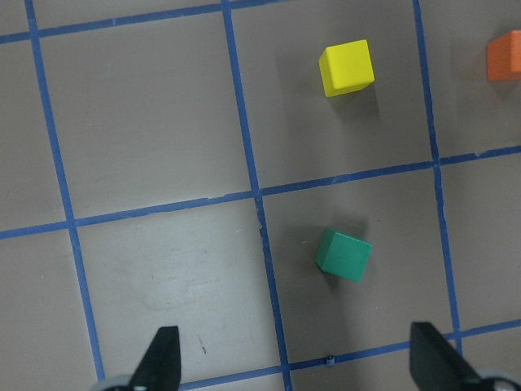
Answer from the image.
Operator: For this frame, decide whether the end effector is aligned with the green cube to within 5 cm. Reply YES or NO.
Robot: NO
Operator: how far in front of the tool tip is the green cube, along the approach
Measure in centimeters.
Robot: 28.3 cm from the fingertips.
